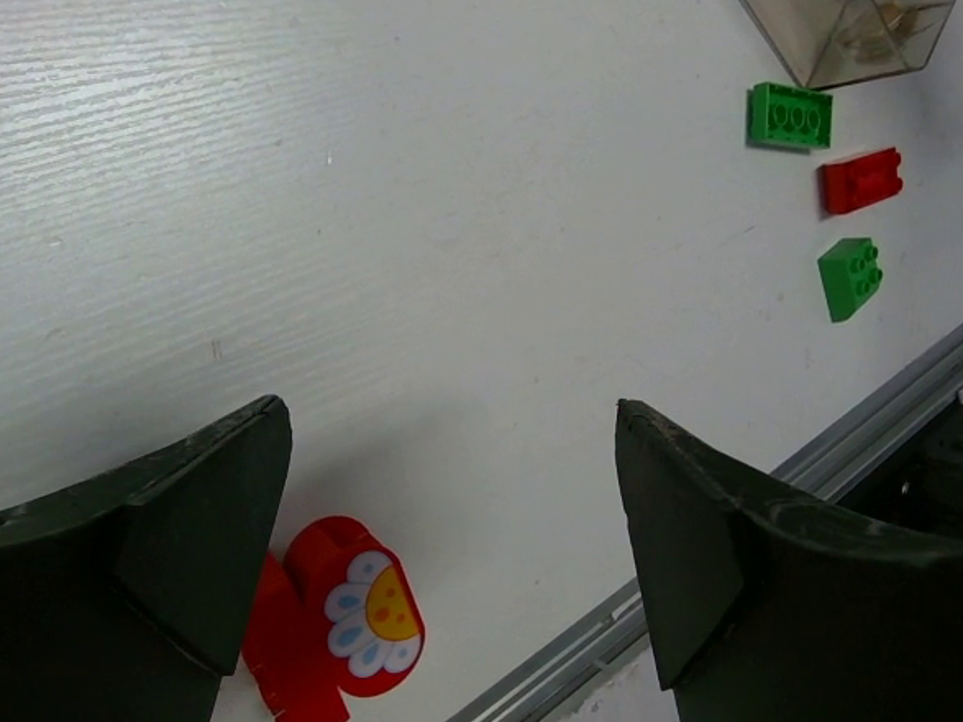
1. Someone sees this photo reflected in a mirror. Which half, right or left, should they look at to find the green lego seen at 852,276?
left
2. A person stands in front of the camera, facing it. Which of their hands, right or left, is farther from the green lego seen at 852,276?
right
